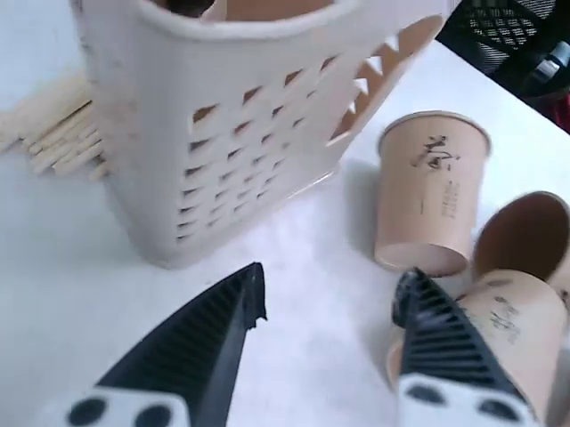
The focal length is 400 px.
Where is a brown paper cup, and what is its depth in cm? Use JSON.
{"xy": [434, 151], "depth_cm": 23.0}
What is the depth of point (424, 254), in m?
0.23
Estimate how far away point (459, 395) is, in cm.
7.6
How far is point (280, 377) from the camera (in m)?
0.21
